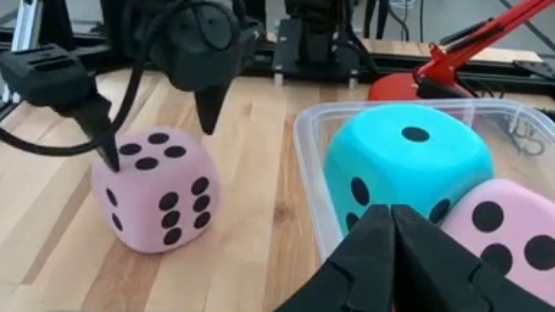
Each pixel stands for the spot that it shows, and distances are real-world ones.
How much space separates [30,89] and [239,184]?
9.27 inches

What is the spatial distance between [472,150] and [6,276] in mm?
361

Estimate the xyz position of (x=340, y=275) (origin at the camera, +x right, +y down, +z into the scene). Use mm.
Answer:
(10, 18, 70)

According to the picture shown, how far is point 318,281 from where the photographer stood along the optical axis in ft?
0.226

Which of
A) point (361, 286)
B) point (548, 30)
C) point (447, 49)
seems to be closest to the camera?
point (361, 286)

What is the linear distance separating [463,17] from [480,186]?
10.847 ft

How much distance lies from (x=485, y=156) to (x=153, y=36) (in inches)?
8.53

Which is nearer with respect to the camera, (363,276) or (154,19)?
(363,276)

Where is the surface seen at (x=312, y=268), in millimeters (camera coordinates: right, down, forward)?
(31, 95, 401)

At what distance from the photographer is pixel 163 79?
0.676 metres

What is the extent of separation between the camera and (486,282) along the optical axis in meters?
0.065

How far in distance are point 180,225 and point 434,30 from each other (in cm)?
288.9

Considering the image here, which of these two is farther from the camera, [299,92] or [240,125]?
[299,92]

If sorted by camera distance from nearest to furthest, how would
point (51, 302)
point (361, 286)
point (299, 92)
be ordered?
point (361, 286), point (51, 302), point (299, 92)

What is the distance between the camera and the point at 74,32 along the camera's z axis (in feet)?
2.444

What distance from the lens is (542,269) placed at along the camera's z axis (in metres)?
0.208

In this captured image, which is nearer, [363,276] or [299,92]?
[363,276]

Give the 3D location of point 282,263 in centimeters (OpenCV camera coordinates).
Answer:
(0.6, 9.2, 40.6)

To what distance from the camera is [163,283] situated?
1.276 feet

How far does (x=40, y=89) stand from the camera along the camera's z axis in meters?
0.292

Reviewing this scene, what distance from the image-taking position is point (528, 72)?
68.9 centimetres

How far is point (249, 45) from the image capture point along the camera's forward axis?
12.71 inches

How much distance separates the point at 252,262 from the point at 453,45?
14.00 inches
